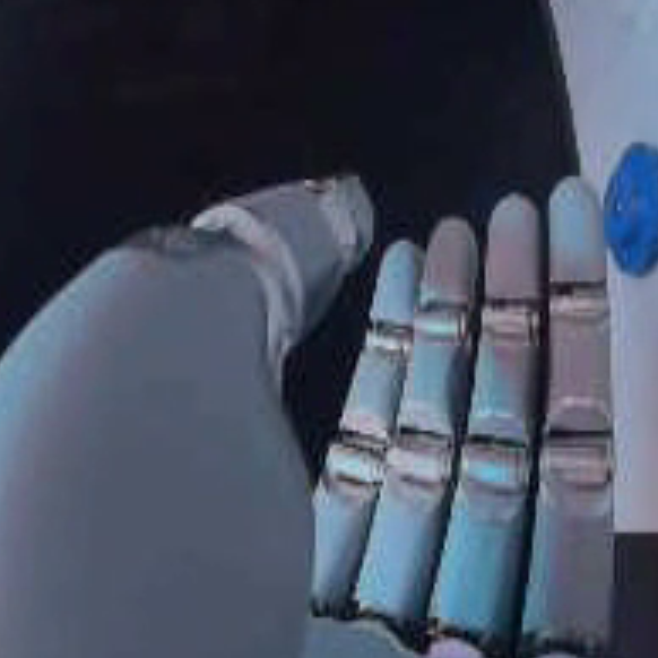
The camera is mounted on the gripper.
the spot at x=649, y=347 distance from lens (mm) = 231
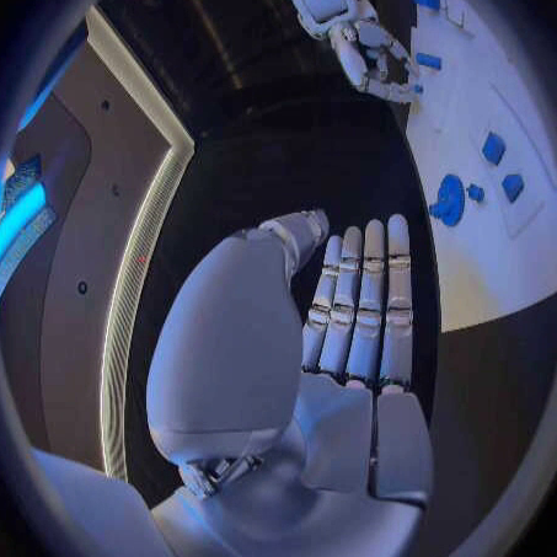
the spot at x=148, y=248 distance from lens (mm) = 1155
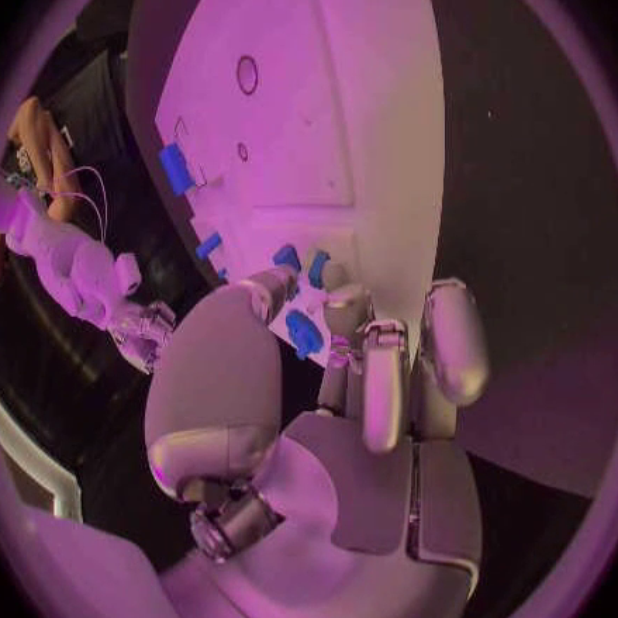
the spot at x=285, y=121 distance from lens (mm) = 91
